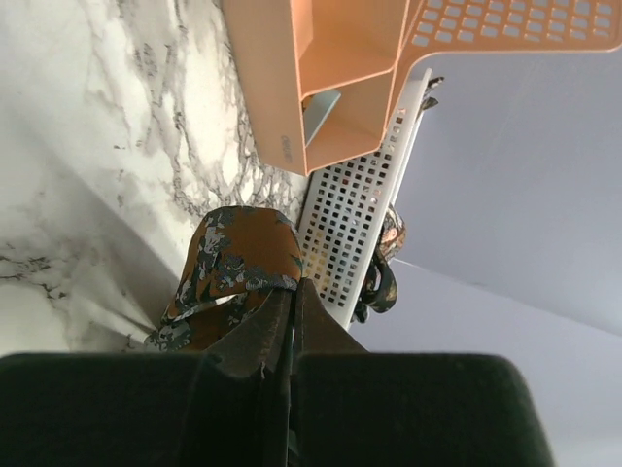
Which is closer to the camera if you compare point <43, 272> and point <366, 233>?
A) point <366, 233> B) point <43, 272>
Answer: B) point <43, 272>
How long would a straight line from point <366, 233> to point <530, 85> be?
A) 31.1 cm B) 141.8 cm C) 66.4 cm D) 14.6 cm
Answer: A) 31.1 cm
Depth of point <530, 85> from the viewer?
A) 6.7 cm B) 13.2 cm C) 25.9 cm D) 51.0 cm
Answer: D) 51.0 cm
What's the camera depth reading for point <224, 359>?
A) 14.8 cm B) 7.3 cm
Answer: B) 7.3 cm
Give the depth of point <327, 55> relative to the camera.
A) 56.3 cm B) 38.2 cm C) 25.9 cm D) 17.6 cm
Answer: C) 25.9 cm
